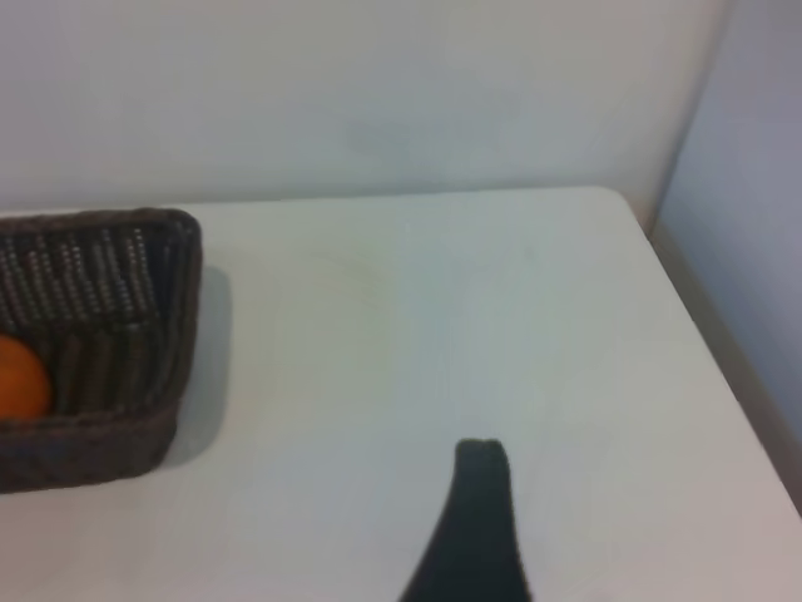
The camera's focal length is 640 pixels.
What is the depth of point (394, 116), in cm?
65.5
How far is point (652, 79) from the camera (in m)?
0.66
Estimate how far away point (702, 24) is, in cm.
62.2
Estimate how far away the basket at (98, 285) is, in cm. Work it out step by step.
Physical size ~ 21.0 cm
Edges: (100, 212), (100, 482)
Apparent size = 482 - 212 = 270 px
Distance from the camera = focal length * physical size / apparent size = 640 * 21.0 / 270 = 49.8 cm
